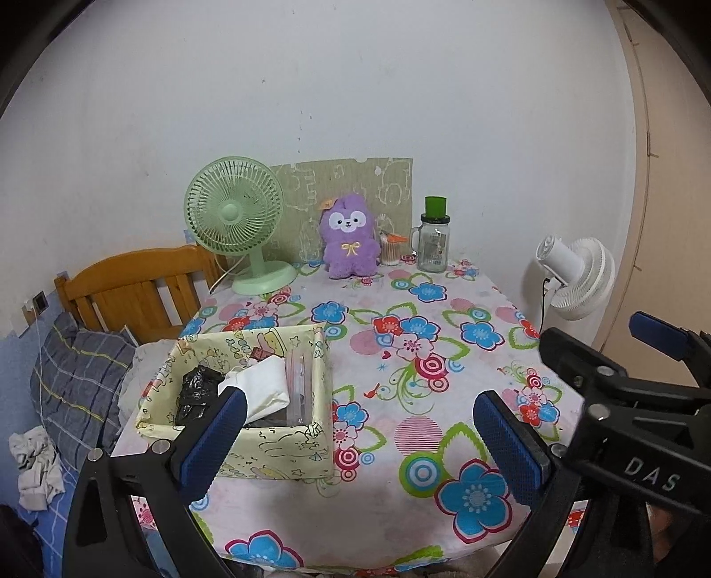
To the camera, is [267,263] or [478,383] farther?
[267,263]

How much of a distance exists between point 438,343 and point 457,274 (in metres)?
0.290

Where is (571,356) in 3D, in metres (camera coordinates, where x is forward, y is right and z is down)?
(0.088, 0.089, 0.019)

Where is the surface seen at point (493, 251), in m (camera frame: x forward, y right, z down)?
(0.807, 0.446, -0.193)

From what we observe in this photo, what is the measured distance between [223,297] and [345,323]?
33.7 cm

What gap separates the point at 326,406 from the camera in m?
0.250

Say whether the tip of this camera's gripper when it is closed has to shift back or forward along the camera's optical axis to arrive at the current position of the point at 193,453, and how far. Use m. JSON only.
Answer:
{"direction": "back", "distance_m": 0.065}

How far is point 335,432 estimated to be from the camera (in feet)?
0.995

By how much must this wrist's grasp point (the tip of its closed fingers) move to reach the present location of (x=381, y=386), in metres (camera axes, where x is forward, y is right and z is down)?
(0.234, 0.032, 0.069)

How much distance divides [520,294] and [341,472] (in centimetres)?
92.8

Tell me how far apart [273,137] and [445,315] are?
0.613m

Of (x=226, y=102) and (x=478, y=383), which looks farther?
(x=226, y=102)

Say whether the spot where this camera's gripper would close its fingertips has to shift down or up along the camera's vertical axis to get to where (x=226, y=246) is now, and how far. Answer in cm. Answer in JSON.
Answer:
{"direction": "up", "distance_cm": 17.1}

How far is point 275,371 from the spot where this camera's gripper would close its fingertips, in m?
0.165

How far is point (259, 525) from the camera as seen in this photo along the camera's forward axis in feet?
0.649

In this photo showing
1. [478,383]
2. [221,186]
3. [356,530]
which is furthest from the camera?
[221,186]

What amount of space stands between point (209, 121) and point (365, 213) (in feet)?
1.721

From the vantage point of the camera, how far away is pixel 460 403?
1.069ft

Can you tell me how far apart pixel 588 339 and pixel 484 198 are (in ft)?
3.396

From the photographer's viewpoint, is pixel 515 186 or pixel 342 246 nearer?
pixel 342 246

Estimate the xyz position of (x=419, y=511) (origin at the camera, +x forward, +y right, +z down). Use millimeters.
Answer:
(211, 60, 197)

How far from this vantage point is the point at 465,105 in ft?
1.850

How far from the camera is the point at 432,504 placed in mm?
216

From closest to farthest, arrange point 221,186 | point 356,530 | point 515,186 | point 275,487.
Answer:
1. point 356,530
2. point 275,487
3. point 221,186
4. point 515,186

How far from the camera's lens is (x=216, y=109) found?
1.700 ft

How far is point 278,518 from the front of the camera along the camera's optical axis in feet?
0.680

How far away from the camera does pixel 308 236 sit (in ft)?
2.453
